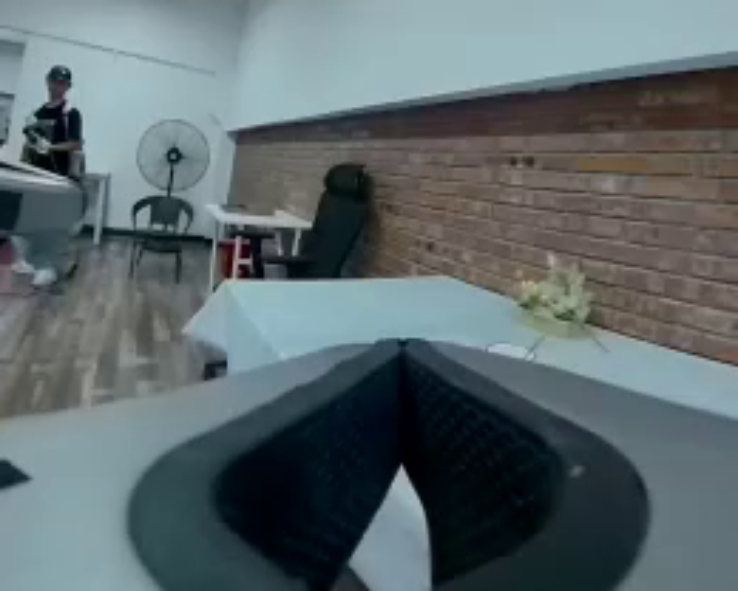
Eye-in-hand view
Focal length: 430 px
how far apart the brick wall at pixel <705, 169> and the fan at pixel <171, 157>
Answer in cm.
~468.2 centimeters
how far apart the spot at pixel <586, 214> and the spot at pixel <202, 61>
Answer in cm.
~470.6 centimeters
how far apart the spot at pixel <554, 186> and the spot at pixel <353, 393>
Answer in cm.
~123.7 centimeters
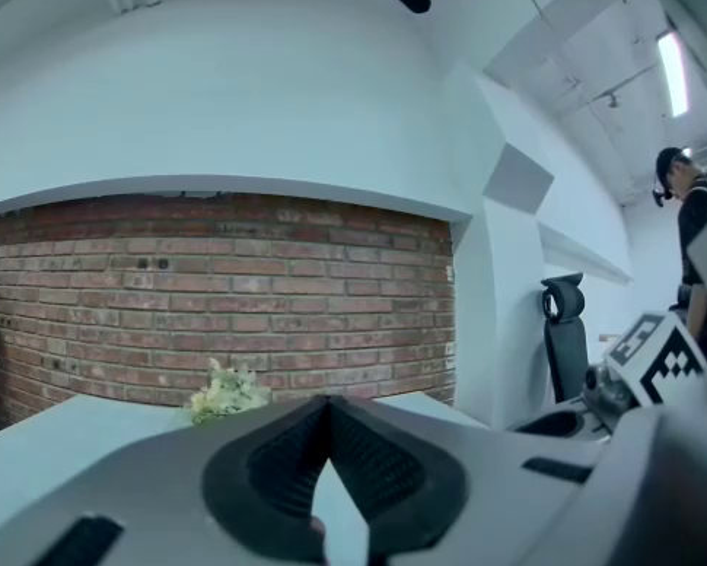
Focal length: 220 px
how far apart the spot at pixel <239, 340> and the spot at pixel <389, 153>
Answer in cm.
~77.3 centimeters
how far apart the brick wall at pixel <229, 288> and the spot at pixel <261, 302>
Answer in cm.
~10.7 centimeters
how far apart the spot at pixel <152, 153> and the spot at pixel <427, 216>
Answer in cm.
~94.3 centimeters
